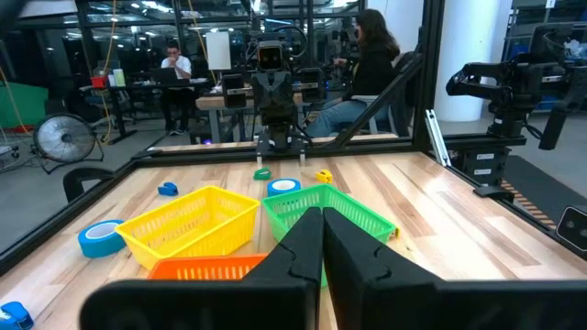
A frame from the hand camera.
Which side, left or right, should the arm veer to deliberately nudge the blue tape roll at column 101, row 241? left
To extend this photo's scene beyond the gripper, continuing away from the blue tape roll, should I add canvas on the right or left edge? right
